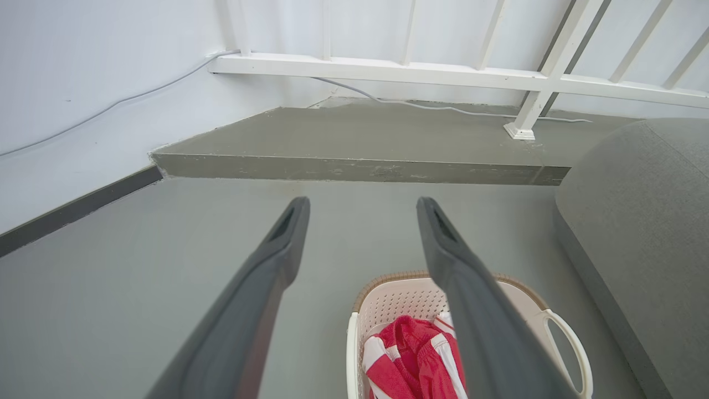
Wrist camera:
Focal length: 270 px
Tell me the distance from the camera to the point at (299, 301). [cm] Use a full sentence.
The camera sees the point at (299, 301) at a depth of 49.9 centimetres.
Estimate how far from the lens the point at (503, 223) is. [cm] Use a full sentence.
From the lens, the point at (503, 223) is about 65.5 centimetres away.
The point at (157, 47) is how far from the camera? [cm] Use a full sentence.
From the lens, the point at (157, 47) is about 53.5 centimetres away.
Is the point at (482, 51) nearer the camera than the point at (583, 301) is? (Y/N)
N
Guess how far the point at (320, 361) is from the lens. [cm] Use a full sentence.
The distance from the camera to the point at (320, 361) is 43.4 centimetres.
What's the camera depth reading for the point at (595, 165)? [cm] Use a full sentence.
Seen from the camera, the point at (595, 165) lies at a depth of 48.4 centimetres.
